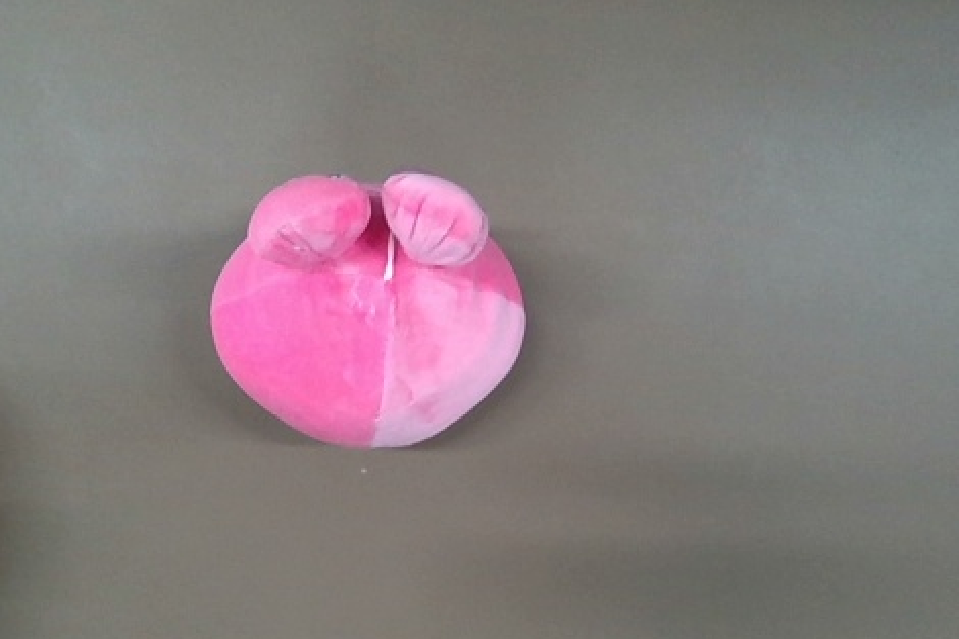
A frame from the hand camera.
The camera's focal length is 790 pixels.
Input: Is the toy @ (370, 313) more than 10 inches in width?
Output: Nope
